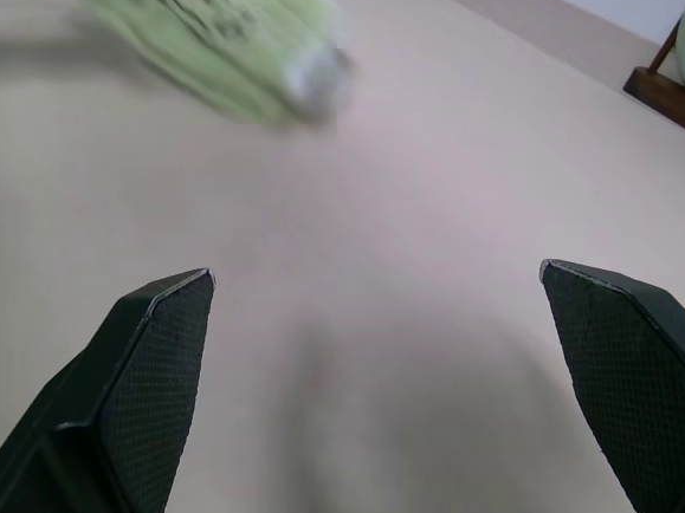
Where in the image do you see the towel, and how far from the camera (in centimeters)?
x=220, y=21, 28 cm
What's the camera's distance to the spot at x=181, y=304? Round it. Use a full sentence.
The spot at x=181, y=304 has a depth from the camera of 8 cm.
